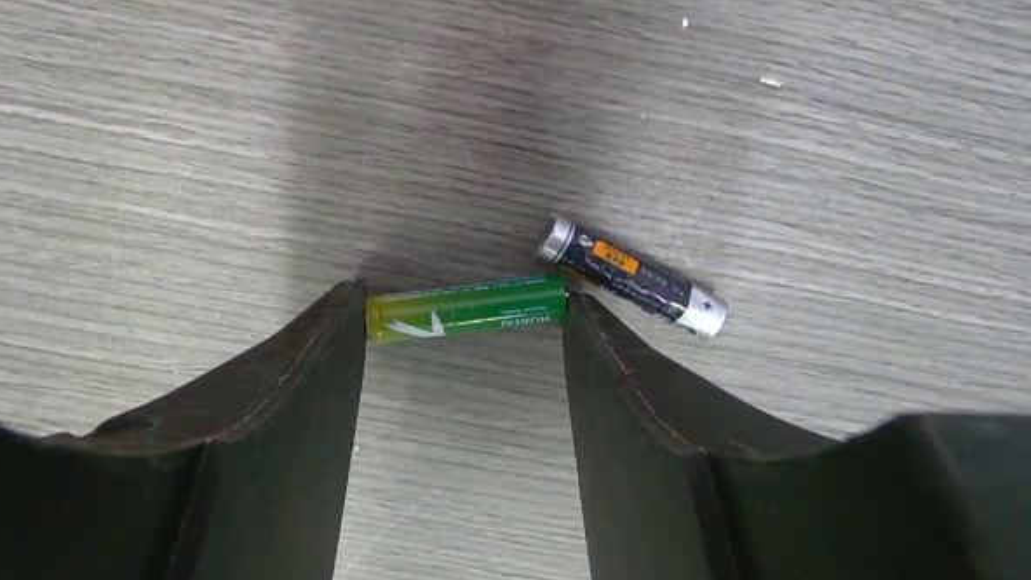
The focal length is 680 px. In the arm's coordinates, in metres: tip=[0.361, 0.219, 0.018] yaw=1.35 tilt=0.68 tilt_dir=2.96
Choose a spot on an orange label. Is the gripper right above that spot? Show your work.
Orange label: pixel (603, 248)
Where the gripper would land: (463, 302)
Offset right in the picture ≈ 0.028 m
Offset up in the picture ≈ 0.015 m
Picture right, in the arm's axes = (cos(yaw), sin(yaw)) = (cos(1.35), sin(1.35)) = (0.219, 0.976)
Picture up, in the arm's axes = (-sin(yaw), cos(yaw)) = (-0.976, 0.219)
Move = offset right × picture right + offset up × picture up = 0.028 × (0.219, 0.976) + 0.015 × (-0.976, 0.219) = (-0.009, 0.031) m
Target = tip + move = (0.361, 0.219) + (-0.009, 0.031) = (0.352, 0.250) m
Distance to move = √((-0.009)² + 0.031²) = 0.032 m
Lined up (within 0.02 m)? 0.032 ≥ 0.02, so no
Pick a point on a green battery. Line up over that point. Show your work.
Green battery: pixel (441, 312)
Where the gripper would land: (463, 302)
Offset right in the picture ≈ -0.004 m
Offset up in the picture ≈ 0.000 m
Picture right, in the arm's axes = (cos(yaw), sin(yaw)) = (cos(1.35), sin(1.35)) = (0.219, 0.976)
Picture up, in the arm's axes = (-sin(yaw), cos(yaw)) = (-0.976, 0.219)
Move = offset right × picture right + offset up × picture up = -0.004 × (0.219, 0.976) + 0.000 × (-0.976, 0.219) = (-0.001, -0.004) m
Target = tip + move = (0.361, 0.219) + (-0.001, -0.004) = (0.360, 0.215) m
Distance to move = √((-0.001)² + (-0.004)²) = 0.004 m
Lined up already (within 0.02 m)? 0.004 < 0.02, so yes
